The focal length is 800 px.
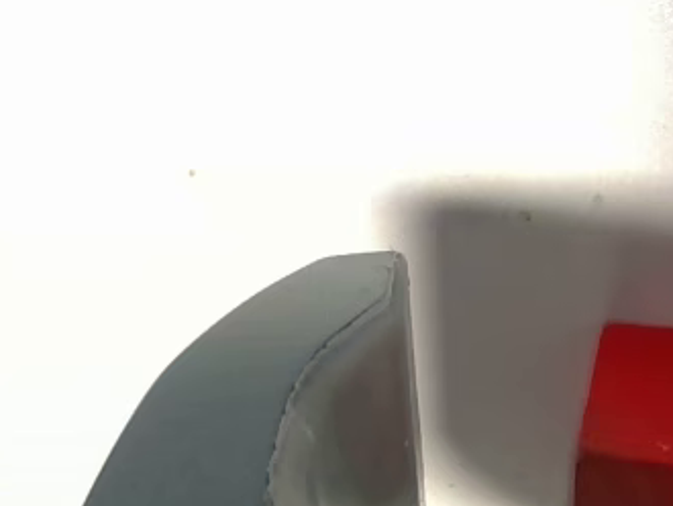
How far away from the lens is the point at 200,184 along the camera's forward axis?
7.01 inches

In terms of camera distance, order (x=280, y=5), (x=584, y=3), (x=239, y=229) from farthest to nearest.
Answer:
(x=239, y=229)
(x=280, y=5)
(x=584, y=3)

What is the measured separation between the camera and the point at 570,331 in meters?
0.160

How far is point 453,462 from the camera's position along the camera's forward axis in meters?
0.187

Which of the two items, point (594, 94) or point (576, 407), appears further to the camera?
point (576, 407)

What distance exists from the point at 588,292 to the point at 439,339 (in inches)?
1.38

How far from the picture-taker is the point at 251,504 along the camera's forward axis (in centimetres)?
7.4

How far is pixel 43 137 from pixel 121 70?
3.0 cm

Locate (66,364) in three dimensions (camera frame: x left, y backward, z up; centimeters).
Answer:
(7.4, -22.4, -3.1)

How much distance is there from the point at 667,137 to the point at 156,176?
0.107 meters

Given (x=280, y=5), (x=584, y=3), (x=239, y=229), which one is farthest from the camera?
(x=239, y=229)

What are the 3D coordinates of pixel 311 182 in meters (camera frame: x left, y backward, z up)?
(0.005, -0.167, 0.014)

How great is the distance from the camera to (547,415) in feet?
0.562

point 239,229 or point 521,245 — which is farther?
point 239,229

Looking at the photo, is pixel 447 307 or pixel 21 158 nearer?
pixel 447 307

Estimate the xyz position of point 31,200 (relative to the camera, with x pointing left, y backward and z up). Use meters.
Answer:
(0.073, -0.200, 0.012)

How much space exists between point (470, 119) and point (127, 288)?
0.323 ft

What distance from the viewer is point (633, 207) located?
143 millimetres

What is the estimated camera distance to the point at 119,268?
199 millimetres

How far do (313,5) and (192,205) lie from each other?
0.054 m

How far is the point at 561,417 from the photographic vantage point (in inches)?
6.69

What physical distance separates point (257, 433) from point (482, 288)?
0.090 meters

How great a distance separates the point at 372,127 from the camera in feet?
0.513
